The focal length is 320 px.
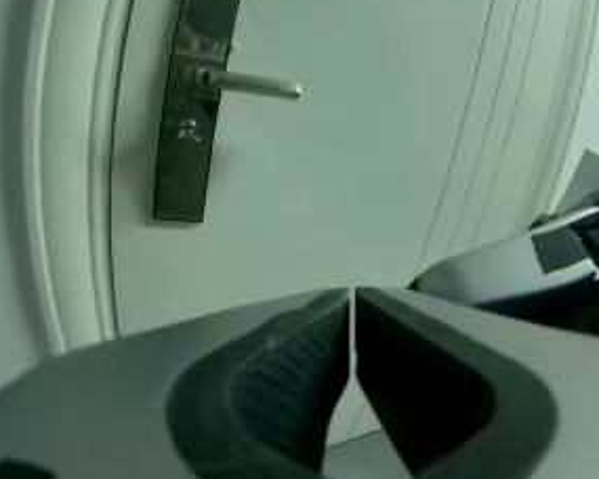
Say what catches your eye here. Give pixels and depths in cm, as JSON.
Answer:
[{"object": "door", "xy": [366, 40], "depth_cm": 38.3}, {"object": "lock plate", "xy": [198, 95], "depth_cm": 35.6}]

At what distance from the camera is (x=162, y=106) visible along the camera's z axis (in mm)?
360

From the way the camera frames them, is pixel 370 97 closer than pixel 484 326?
No

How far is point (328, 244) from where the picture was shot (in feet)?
1.792

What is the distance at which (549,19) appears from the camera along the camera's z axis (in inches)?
17.40

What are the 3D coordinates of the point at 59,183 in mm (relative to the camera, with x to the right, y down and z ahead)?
(-304, -51, 362)

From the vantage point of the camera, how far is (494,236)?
0.696m

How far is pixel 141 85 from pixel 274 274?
0.345 meters

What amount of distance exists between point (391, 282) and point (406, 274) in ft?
0.119

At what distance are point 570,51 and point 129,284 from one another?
3.372ft

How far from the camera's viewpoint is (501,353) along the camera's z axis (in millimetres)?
68

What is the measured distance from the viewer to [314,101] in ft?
1.353

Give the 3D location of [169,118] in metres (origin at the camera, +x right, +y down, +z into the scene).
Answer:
(-0.165, -0.139, 0.363)

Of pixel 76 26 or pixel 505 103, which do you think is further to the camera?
pixel 505 103

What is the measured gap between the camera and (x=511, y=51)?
45.8 centimetres

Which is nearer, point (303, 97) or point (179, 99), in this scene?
point (179, 99)

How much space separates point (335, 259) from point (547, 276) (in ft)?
1.499

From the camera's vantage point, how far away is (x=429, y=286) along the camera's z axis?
0.419ft
